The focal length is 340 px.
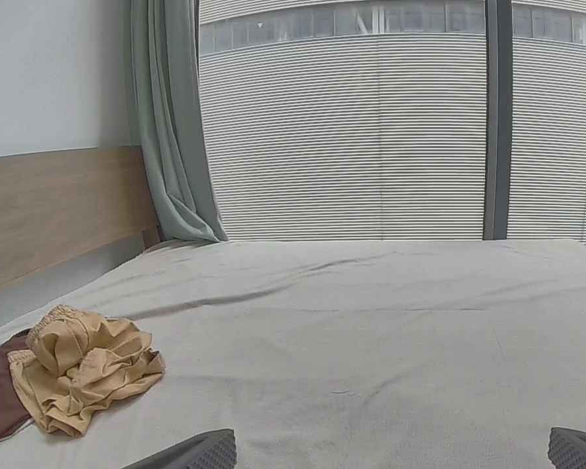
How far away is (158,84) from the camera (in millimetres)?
1485

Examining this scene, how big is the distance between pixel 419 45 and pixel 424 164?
0.54 m

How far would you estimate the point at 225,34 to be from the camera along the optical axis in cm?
154.4

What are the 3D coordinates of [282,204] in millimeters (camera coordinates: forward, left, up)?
(1623, 50, 142)

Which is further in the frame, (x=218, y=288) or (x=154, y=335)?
(x=218, y=288)

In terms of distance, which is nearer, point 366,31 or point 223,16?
point 366,31

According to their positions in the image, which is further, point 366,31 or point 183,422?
point 366,31

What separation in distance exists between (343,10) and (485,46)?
2.174ft

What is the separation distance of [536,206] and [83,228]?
74.08 inches

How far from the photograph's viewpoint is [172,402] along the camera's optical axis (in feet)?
1.79

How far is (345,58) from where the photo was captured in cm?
143.2

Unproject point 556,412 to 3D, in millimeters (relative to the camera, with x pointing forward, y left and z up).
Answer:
(342, -360, -256)

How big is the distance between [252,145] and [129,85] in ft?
2.19

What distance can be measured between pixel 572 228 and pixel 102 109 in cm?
218.0

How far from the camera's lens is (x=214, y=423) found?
0.48m

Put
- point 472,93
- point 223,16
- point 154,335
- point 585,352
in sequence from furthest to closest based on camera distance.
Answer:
point 223,16, point 472,93, point 154,335, point 585,352

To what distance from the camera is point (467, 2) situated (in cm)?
123.8

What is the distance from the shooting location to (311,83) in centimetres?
149.1

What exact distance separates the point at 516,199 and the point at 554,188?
190mm

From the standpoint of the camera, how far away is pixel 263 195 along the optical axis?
1.64 meters

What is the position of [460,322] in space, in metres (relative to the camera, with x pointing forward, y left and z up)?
(0.657, -0.356, -0.192)

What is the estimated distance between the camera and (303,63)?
58.38 inches

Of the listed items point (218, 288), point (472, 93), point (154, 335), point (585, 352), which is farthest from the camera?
point (472, 93)
